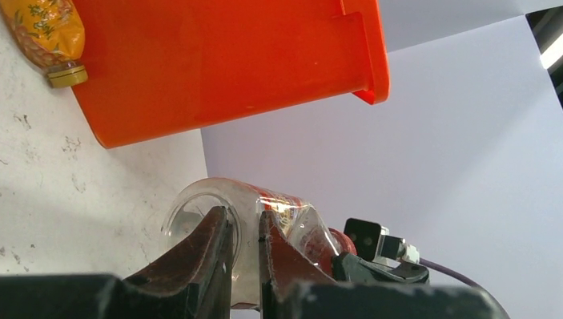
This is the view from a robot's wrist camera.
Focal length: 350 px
Q1. How far apart, point to point, are the point at column 537, row 63 and the point at column 11, row 236? I need it in inches.
A1. 45.8 in.

Q2. Camera distance of the point at column 128, row 215? I need it in inches.
A2. 18.8 in.

Q3. For this image, is the camera closer to the point at column 517, row 250 or not, when compared with the point at column 537, row 63? True or false?
A3. True.

Q4. Could you estimate how far the point at column 471, row 101 is from the camera? I need it in inches.
A4. 37.0 in.

